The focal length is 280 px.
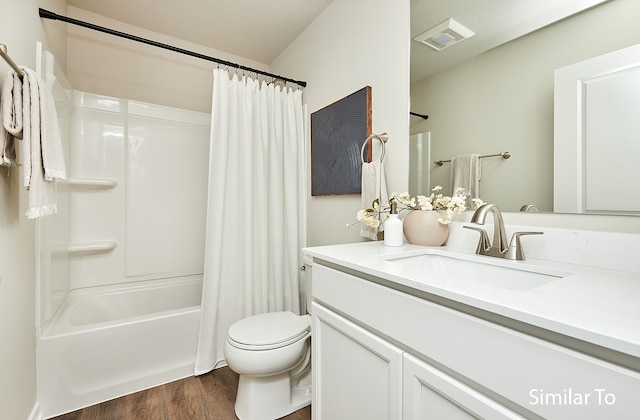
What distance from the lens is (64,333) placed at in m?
1.48

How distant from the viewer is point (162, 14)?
2.11m

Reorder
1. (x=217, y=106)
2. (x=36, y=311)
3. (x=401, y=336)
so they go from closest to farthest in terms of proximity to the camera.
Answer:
(x=401, y=336)
(x=36, y=311)
(x=217, y=106)

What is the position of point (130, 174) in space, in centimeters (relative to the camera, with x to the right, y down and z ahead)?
(-144, -27, 217)

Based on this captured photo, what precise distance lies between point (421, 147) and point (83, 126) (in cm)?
228

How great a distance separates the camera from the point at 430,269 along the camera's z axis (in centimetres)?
111

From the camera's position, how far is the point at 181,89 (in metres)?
2.52

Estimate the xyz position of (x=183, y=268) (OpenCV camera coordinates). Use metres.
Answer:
(-1.13, 0.49, 2.36)

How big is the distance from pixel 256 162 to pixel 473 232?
4.75 ft

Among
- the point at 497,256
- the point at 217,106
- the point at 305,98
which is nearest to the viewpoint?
the point at 497,256

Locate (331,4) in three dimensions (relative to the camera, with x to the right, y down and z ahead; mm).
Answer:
(78, -1400, 1939)

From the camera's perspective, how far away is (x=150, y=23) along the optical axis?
223 centimetres

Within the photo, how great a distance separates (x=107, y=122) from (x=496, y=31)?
2.45 m

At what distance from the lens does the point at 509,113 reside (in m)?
1.06

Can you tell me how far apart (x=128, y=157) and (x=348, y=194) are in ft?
5.58

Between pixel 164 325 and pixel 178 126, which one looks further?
pixel 178 126

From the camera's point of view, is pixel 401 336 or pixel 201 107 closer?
pixel 401 336

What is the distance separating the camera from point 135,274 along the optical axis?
7.15 feet

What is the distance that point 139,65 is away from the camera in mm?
2340

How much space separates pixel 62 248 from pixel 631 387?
2.52 metres

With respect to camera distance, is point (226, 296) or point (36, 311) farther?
point (226, 296)

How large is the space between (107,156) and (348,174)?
5.84 ft

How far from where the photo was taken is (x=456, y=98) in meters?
1.25
